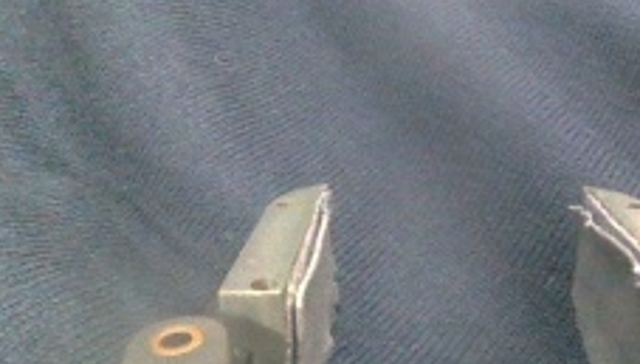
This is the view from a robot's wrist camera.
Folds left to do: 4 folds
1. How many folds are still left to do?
There are 4 folds left to do.
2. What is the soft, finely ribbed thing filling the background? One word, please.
Fabric
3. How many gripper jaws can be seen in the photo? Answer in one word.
Two
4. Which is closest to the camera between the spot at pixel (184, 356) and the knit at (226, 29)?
the spot at pixel (184, 356)
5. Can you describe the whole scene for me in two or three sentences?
A dark blue-grey fabric with fine ribbed lines and soft folds fills the view. Two grey gripper jaws with frayed pads on their inner faces reach in from the bottom, one left of centre and one at the right edge. There is nothing between the jaws but the fabric behind them.
